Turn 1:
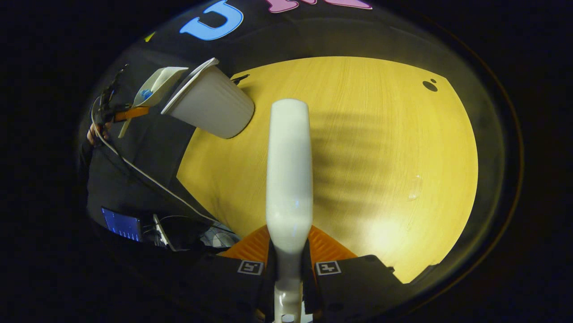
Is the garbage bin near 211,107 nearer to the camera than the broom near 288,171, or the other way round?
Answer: the broom
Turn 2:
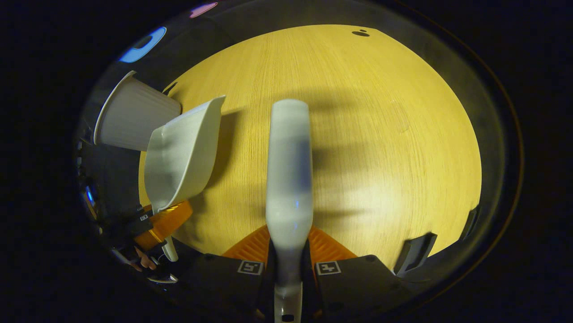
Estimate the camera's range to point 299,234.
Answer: 9.3 centimeters
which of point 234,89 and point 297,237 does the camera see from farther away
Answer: point 234,89
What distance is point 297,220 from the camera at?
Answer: 9.3 centimeters
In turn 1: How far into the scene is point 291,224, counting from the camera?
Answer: 8.7 centimeters
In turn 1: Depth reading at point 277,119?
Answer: 11.1 centimeters
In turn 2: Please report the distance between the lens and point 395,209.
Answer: 13.3 centimeters
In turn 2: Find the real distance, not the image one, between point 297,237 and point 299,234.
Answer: 0.2 centimeters
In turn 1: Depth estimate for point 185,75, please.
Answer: 41.1 centimeters
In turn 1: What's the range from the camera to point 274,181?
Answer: 9.8 centimeters
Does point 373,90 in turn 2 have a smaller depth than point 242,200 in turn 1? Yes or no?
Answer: yes
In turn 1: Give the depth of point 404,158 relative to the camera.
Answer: 21.3 centimeters
